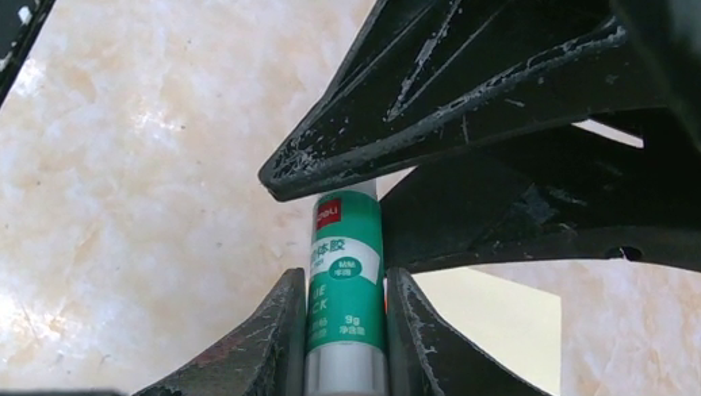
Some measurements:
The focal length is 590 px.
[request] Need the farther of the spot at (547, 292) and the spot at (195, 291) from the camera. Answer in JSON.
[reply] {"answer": "spot at (547, 292)"}
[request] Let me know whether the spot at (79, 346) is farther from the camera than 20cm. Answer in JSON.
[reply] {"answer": true}
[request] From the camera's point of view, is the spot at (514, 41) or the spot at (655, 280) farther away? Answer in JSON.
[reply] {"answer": "spot at (655, 280)"}
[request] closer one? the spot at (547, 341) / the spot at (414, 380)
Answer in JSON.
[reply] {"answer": "spot at (414, 380)"}
